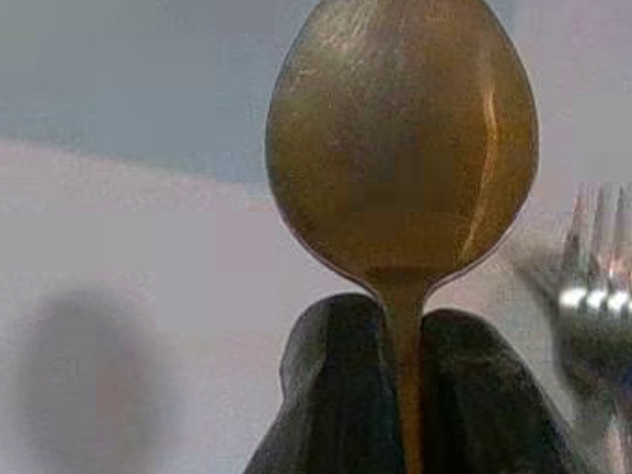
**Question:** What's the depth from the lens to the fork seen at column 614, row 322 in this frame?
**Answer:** 18.6 centimetres

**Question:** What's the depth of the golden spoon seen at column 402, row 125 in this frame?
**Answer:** 11.6 centimetres

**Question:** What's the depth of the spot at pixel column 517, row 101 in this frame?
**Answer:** 11.9 centimetres

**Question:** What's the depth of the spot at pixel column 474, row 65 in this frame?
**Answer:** 11.9 centimetres

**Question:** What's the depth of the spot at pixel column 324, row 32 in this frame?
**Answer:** 12.8 centimetres

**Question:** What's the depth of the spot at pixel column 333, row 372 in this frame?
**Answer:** 7.5 centimetres

